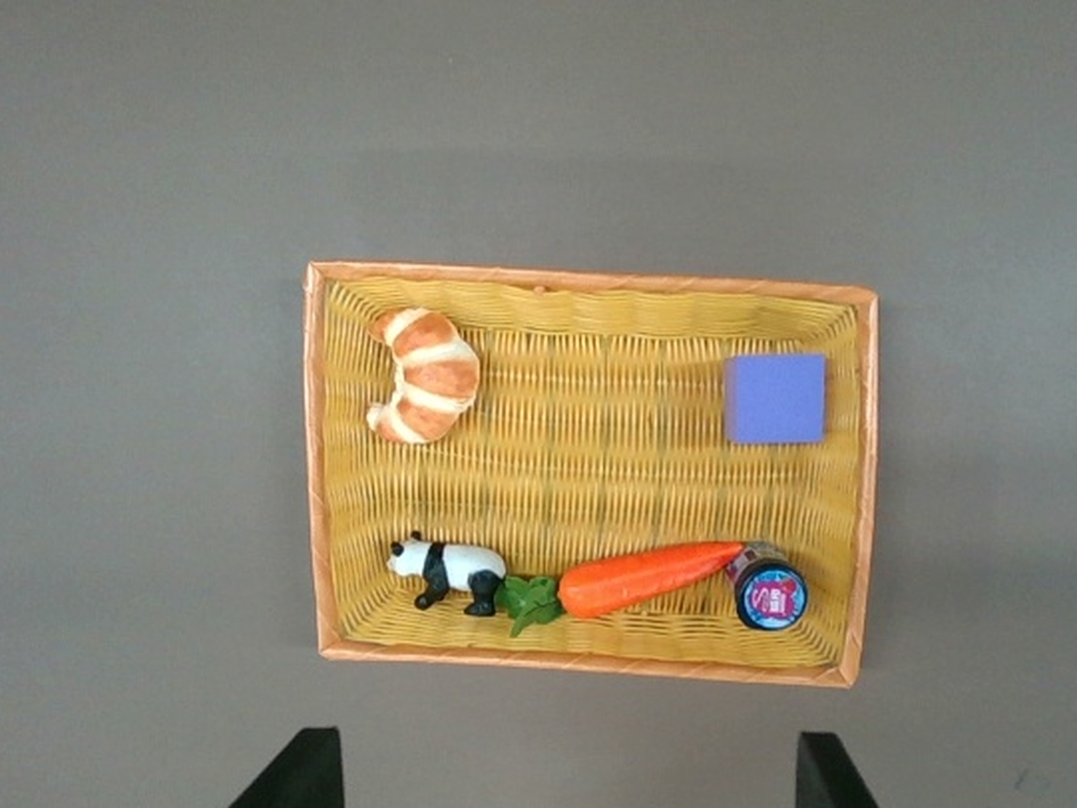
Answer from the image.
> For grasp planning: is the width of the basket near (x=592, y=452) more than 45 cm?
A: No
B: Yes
A
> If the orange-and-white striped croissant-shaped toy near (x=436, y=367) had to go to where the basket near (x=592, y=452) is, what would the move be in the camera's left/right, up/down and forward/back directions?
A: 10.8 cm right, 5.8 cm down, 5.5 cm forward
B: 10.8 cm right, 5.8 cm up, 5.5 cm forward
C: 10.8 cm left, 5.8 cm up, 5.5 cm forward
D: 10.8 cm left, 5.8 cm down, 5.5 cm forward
A
